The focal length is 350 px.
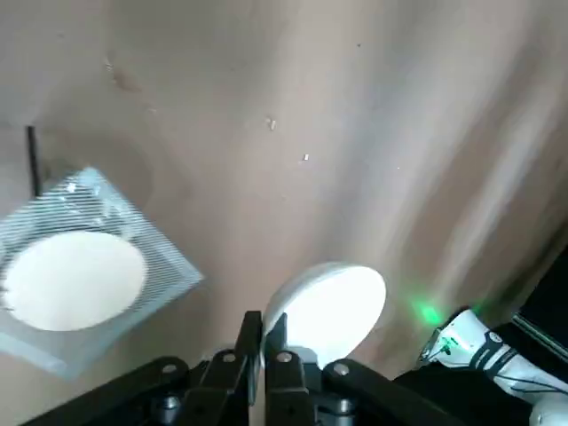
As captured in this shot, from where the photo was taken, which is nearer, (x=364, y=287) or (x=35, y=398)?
(x=364, y=287)

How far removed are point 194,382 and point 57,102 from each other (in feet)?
0.911

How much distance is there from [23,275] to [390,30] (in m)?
0.439

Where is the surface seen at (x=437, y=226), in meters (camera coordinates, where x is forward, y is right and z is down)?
(0.727, 0.323, 0.019)

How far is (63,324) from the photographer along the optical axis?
239mm

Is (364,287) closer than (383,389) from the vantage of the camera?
No

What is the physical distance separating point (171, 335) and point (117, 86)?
335 mm

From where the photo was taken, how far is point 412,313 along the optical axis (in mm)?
898

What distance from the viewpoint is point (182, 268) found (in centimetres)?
26.8

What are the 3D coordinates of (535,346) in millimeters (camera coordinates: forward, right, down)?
(1495, 1095, 564)

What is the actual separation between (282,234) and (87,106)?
0.288 meters

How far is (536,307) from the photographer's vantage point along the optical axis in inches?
60.96

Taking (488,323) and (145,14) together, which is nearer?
(145,14)

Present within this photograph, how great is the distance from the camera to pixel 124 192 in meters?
0.345

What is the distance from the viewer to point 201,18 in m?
0.302

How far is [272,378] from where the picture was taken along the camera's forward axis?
9.7cm

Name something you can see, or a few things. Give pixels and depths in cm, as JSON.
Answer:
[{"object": "crucible", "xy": [328, 301], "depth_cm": 16.1}]

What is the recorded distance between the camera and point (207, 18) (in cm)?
30.5
